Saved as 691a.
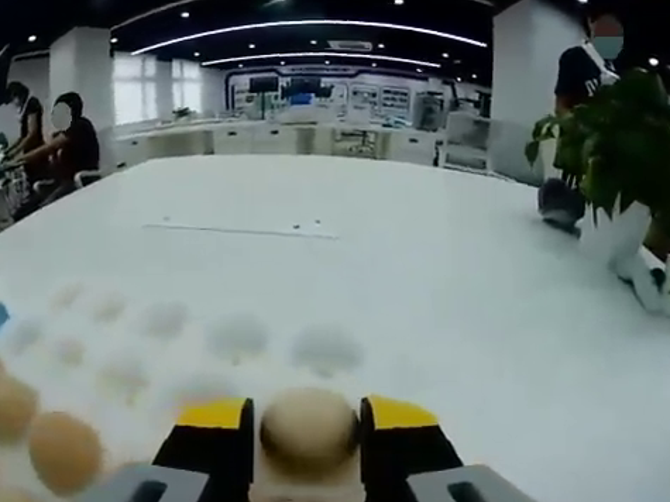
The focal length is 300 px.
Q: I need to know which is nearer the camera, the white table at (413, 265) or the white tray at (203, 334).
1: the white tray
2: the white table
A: 1
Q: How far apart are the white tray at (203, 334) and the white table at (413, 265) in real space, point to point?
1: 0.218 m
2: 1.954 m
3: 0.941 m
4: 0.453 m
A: 1
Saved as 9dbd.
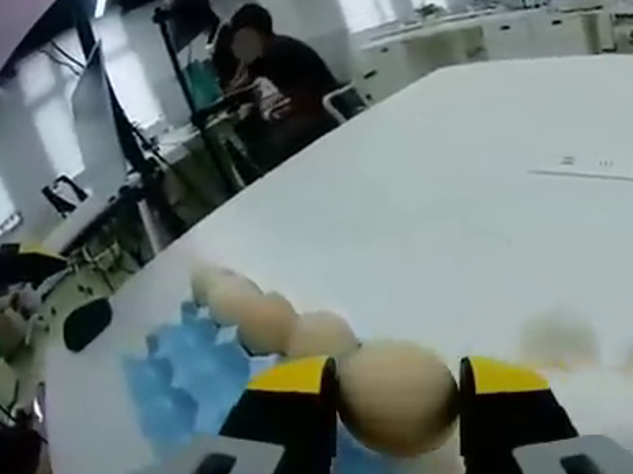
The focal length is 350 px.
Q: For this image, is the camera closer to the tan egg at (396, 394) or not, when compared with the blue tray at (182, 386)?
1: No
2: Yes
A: 2
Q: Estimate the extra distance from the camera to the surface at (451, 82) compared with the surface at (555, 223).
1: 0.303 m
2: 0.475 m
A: 2
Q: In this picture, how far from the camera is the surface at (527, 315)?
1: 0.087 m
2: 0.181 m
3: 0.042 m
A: 2
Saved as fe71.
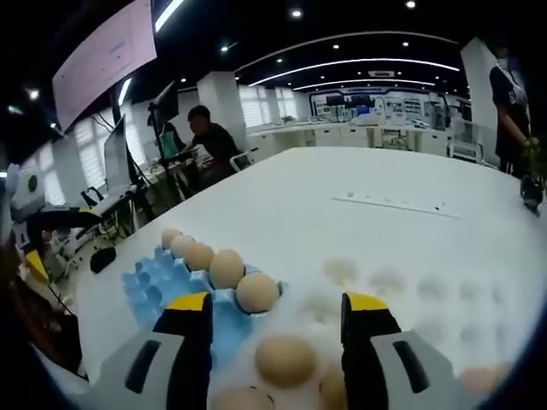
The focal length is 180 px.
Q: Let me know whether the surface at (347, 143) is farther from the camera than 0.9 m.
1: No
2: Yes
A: 2
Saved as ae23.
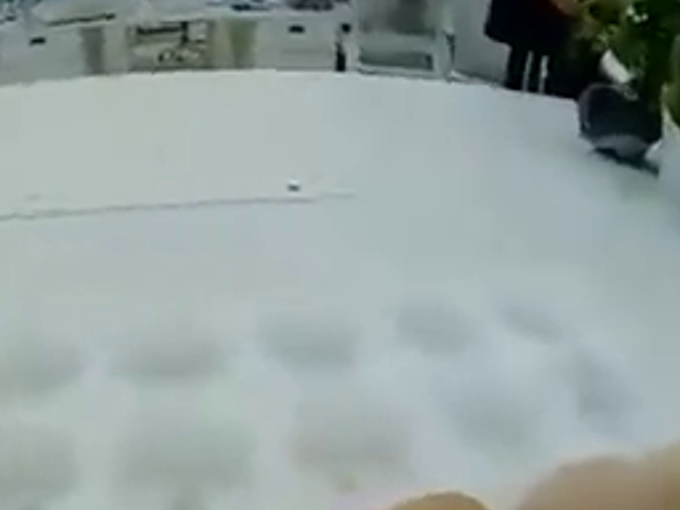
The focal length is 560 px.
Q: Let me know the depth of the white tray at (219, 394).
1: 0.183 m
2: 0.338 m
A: 1
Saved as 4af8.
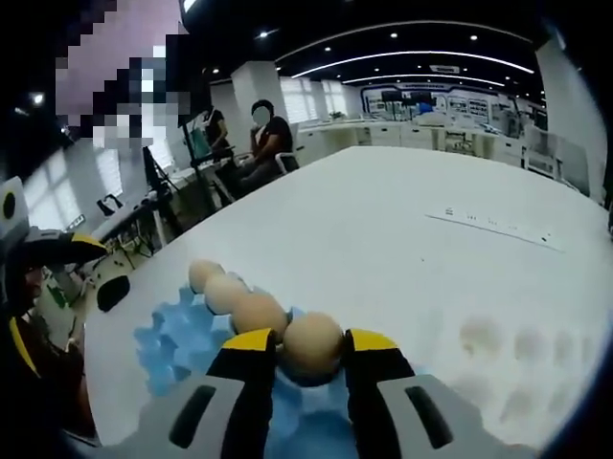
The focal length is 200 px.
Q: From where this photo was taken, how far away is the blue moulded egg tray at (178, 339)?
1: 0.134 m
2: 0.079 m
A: 1
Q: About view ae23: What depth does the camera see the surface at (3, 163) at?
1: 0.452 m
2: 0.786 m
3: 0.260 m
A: 1
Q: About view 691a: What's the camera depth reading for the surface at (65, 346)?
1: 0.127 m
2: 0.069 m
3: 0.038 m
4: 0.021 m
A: 1
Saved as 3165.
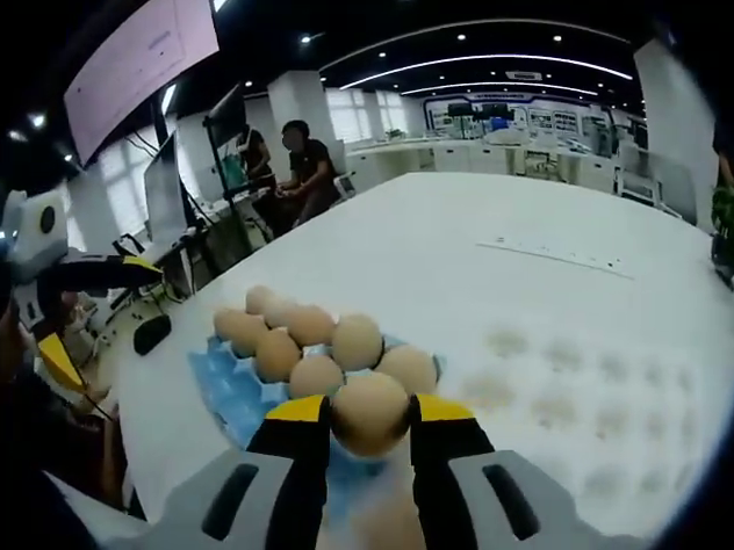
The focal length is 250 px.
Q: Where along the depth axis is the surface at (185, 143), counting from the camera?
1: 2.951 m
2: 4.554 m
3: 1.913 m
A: 1
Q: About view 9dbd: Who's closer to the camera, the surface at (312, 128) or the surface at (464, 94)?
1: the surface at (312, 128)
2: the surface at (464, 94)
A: 2
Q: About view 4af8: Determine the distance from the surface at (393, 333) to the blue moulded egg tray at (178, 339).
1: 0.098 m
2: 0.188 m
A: 2
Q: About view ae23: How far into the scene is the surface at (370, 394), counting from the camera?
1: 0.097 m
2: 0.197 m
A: 2
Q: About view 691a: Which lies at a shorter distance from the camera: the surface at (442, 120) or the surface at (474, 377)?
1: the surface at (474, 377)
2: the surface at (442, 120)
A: 1
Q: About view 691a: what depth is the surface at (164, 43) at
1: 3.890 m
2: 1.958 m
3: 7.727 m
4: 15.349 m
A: 1
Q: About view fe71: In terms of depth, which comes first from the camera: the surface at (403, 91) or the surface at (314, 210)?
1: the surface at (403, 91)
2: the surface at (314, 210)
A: 2
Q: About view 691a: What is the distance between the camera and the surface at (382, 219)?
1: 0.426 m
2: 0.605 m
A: 1
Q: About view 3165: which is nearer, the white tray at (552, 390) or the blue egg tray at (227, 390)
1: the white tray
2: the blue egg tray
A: 1
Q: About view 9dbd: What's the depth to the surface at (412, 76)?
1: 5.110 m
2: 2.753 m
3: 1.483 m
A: 2
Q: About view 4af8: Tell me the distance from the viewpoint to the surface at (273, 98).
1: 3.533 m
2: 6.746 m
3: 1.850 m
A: 1
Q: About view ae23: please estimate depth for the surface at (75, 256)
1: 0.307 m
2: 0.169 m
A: 1
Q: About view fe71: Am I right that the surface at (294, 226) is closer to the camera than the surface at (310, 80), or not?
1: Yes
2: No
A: 1
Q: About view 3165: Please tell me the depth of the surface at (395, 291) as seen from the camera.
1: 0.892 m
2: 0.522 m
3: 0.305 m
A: 3
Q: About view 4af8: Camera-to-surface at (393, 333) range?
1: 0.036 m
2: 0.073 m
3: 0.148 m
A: 3
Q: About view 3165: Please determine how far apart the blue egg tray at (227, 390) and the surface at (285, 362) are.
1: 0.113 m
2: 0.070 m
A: 2
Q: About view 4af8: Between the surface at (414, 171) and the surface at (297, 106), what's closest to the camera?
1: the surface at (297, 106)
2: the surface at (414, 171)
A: 2
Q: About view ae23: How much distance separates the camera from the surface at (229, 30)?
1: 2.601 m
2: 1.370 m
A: 1
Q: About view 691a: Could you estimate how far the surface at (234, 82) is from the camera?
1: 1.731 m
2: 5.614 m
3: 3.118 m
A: 2
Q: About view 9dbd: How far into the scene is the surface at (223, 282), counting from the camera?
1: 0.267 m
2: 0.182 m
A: 1
